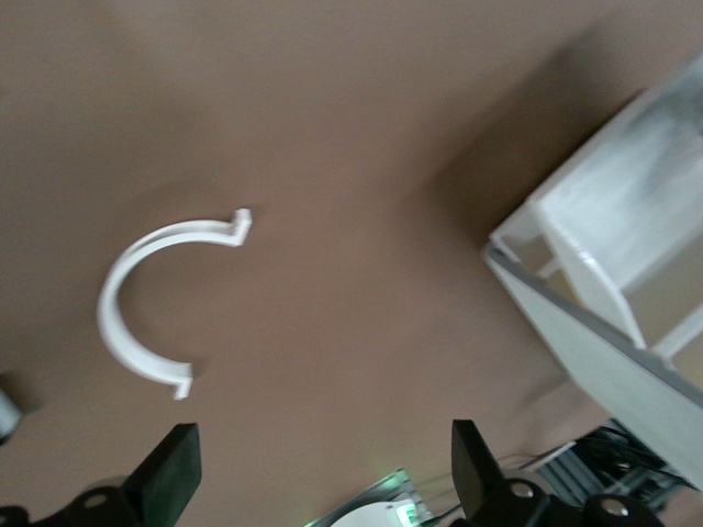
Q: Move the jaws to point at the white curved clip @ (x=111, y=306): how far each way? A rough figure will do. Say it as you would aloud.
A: one hundred ninety-nine millimetres left / twelve millimetres up
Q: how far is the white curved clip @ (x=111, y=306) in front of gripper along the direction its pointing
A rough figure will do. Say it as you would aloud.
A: one hundred ninety-nine millimetres
